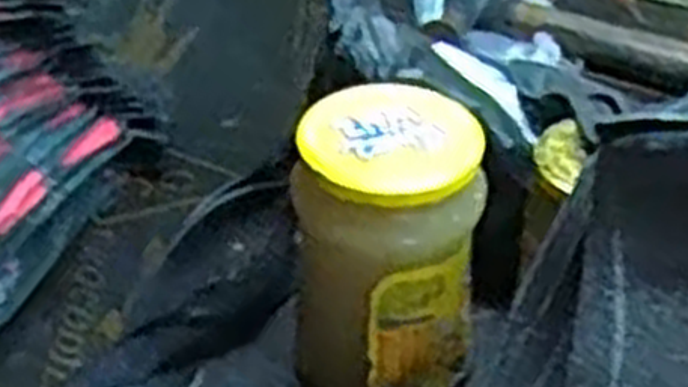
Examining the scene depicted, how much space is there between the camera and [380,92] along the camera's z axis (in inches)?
19.77

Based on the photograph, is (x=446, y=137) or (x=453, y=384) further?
(x=453, y=384)

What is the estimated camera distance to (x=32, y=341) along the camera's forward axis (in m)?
0.565

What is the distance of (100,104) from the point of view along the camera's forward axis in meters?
0.641

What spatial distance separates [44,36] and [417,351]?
0.825ft

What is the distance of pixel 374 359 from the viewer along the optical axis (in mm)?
510

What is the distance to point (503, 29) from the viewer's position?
0.752m

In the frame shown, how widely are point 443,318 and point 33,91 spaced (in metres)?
0.238

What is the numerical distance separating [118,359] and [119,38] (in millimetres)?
294

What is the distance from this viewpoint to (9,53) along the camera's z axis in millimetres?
569

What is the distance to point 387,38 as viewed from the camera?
22.35 inches

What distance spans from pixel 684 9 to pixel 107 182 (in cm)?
39.6

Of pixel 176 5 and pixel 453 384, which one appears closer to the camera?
pixel 453 384

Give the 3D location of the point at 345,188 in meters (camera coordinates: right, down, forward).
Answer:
(0.000, -0.002, 0.466)

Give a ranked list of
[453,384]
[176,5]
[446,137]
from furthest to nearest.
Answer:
[176,5] > [453,384] > [446,137]

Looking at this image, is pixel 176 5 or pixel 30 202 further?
pixel 176 5

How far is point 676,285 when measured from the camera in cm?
40.8

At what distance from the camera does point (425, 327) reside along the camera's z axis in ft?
1.675

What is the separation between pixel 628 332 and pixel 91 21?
491 mm

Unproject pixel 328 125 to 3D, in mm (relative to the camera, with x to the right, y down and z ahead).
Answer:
(-6, -27, 486)

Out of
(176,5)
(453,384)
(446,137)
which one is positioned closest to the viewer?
(446,137)

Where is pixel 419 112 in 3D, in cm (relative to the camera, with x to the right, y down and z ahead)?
(3.0, -3.3, 49.5)

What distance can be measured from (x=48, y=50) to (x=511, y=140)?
23.8 cm
